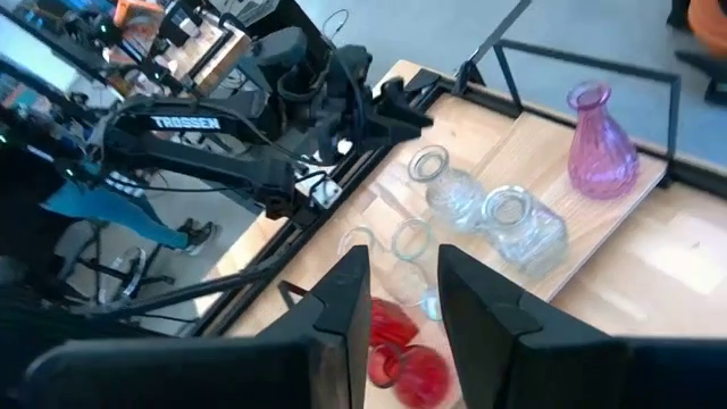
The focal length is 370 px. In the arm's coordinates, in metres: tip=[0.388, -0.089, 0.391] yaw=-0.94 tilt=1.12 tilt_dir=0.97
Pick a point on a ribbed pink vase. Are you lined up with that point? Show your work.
Ribbed pink vase: pixel (604, 157)
Spot straight below the gripper: below the picture
Gap right in the picture: about 0.099 m
Gap up in the picture: about 0.221 m
Picture right, in the arm's axes = (cos(yaw), sin(yaw)) = (cos(-0.94), sin(-0.94)) = (0.590, -0.808)
Picture up, in the arm's axes = (-sin(yaw), cos(yaw)) = (0.808, 0.590)
Move = gap right * picture right + gap up * picture up = 0.099 * (0.590, -0.808) + 0.221 * (0.808, 0.590) = (0.237, 0.050) m
New position = tip + move = (0.388, -0.089) + (0.237, 0.050) = (0.625, -0.039) m
Distance to move = sqrt(0.237^2 + 0.050^2) = 0.242 m
Lined up (within 0.02 m)? 0.242 >= 0.02, so no
